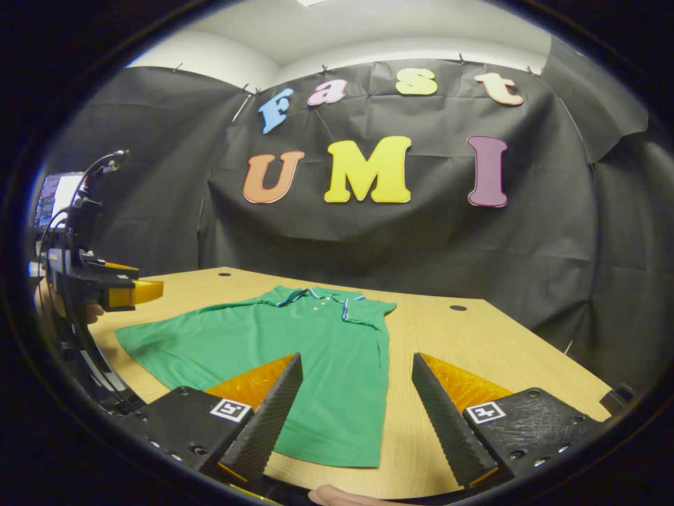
Please tell me the depth of the spot at pixel [316, 362] as seen from the camera.
Options: 308 mm | 157 mm | 80 mm | 603 mm
308 mm
Which of these two is further from the camera: the spot at pixel [437, 107], the spot at pixel [248, 198]?
Options: the spot at pixel [437, 107] | the spot at pixel [248, 198]
the spot at pixel [248, 198]
Is the spot at pixel [446, 357] at less than 250 mm from the camera?
Options: Yes | No
No
